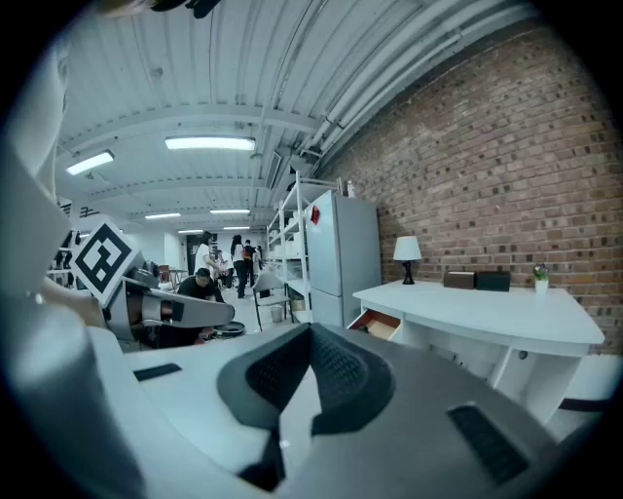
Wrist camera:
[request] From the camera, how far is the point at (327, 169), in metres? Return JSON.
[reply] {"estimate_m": 2.33}
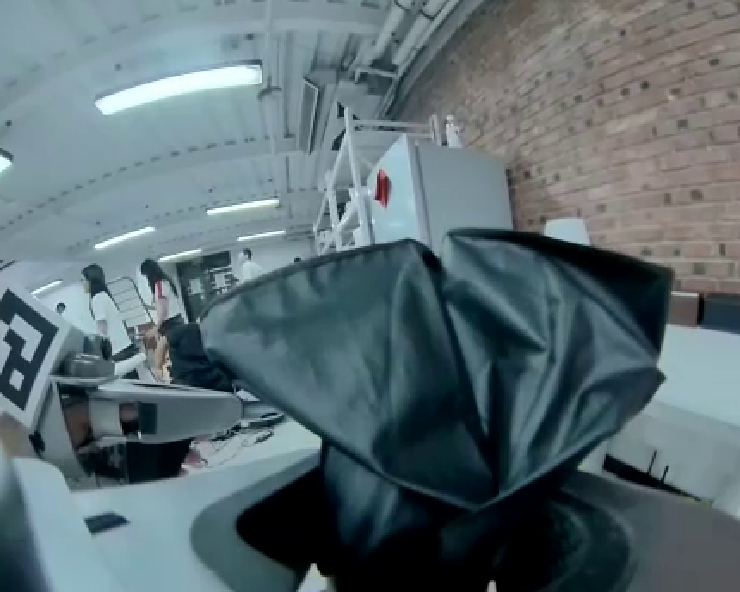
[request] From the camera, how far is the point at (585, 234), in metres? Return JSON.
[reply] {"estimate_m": 0.76}
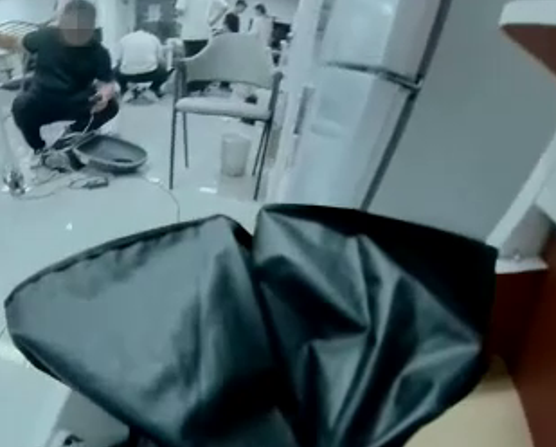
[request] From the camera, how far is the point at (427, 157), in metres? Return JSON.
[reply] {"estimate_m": 0.35}
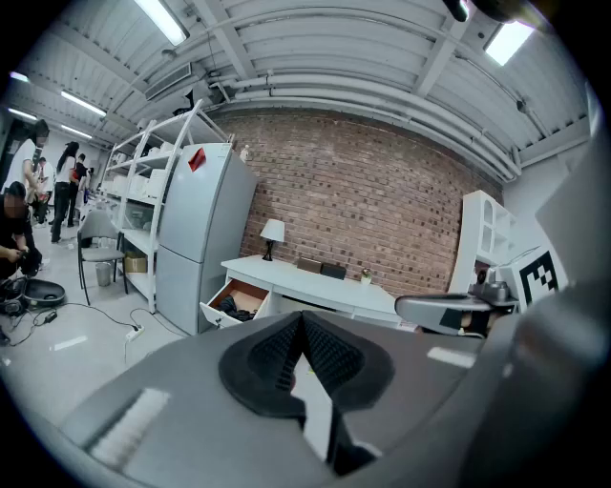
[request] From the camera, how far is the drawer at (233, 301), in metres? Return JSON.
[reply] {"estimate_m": 0.81}
